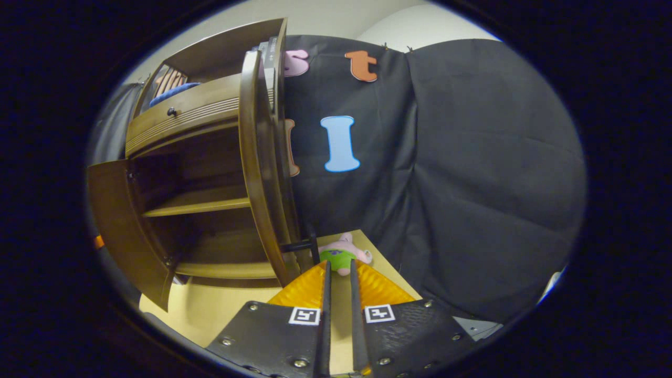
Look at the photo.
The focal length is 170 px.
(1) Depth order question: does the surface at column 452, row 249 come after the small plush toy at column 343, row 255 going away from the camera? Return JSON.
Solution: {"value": true}
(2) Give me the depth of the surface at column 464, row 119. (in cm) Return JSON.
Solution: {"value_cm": 53.0}
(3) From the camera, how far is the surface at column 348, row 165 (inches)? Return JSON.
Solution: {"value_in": 31.5}
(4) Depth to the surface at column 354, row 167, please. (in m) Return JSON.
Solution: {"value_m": 0.814}
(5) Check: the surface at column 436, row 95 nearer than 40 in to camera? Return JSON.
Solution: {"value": true}
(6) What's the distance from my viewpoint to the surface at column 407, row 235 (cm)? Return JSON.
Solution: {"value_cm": 106.9}
